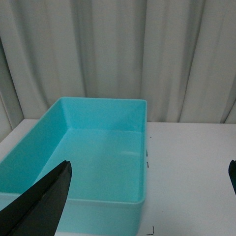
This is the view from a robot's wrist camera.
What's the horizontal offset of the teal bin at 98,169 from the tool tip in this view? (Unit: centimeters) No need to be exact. left: 8 cm
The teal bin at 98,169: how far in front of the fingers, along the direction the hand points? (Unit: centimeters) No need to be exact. about 25 cm
